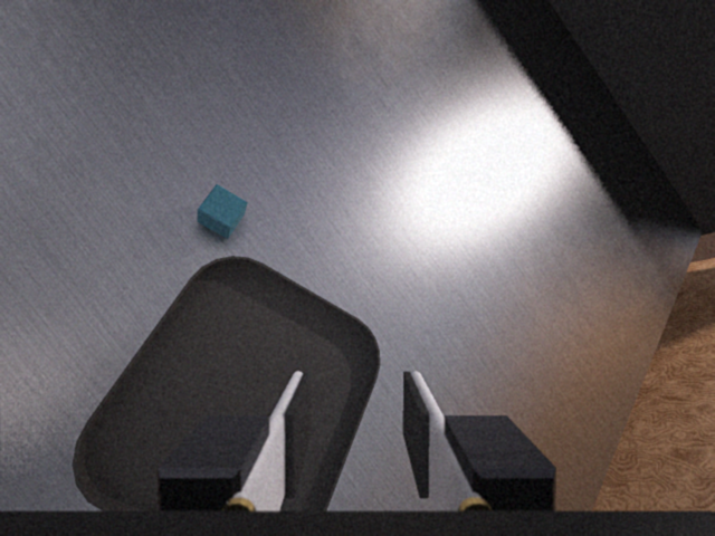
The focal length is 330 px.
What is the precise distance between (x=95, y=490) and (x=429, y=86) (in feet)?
2.023

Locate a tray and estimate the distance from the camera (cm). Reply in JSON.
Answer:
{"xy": [229, 372], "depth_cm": 30.6}

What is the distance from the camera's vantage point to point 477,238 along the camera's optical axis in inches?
19.16

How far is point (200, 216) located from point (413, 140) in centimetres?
31.8

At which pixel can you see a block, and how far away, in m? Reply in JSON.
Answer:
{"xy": [221, 211], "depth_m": 0.310}

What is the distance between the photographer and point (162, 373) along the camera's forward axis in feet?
0.932

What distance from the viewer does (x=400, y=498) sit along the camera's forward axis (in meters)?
0.345

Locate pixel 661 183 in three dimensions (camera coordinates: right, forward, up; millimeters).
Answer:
(723, 788, 200)

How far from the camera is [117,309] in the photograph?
285 millimetres

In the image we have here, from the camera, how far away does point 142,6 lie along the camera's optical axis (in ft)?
1.190

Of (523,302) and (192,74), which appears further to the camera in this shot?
(523,302)

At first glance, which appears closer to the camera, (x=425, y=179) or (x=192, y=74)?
(x=192, y=74)

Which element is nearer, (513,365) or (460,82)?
(513,365)

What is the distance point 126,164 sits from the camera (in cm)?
31.6

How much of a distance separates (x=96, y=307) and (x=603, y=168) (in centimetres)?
87.6

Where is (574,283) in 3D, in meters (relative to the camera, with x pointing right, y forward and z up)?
(0.364, 0.555, -0.025)

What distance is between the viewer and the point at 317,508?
0.304 metres

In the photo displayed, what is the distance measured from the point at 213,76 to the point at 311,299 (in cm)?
27.7

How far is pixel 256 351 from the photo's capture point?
320mm
